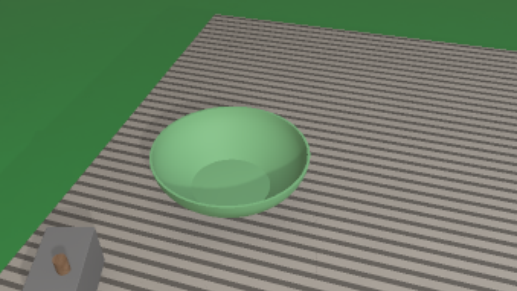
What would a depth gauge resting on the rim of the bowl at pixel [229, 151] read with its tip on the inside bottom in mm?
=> 52
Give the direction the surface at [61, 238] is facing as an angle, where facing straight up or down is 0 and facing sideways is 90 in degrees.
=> 0
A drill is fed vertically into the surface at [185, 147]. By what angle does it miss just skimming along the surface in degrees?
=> 42
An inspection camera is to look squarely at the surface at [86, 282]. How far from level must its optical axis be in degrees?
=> 1
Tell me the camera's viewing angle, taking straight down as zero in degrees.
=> 52
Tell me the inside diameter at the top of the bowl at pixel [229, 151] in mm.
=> 178
